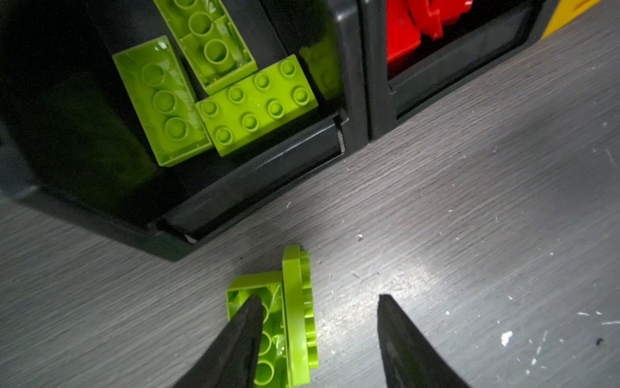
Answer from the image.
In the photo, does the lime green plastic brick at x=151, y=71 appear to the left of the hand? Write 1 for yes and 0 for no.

1

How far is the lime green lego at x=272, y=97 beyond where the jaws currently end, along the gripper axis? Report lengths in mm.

I'd say 69 mm.

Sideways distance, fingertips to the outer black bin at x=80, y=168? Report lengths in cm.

9.0 cm left, approximately.

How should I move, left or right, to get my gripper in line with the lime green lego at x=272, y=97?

Easy: left.

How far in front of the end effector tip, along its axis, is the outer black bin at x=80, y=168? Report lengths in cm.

I'd say 1.4 cm.

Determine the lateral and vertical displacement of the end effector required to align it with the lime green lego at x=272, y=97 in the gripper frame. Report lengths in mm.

In the tool frame, pointing the fingers straight at the lime green lego at x=272, y=97 calls for a shift of 25 mm left and 75 mm up.

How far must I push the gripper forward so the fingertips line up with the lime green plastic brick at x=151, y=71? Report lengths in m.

Still 0.077 m.

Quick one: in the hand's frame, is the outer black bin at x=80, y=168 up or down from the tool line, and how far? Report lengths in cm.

The up/down move of the end effector in its own frame that lines it up with the outer black bin at x=80, y=168 is 5.6 cm up.

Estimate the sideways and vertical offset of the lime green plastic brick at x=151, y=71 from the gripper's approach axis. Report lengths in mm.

Move the gripper 95 mm left and 87 mm up.

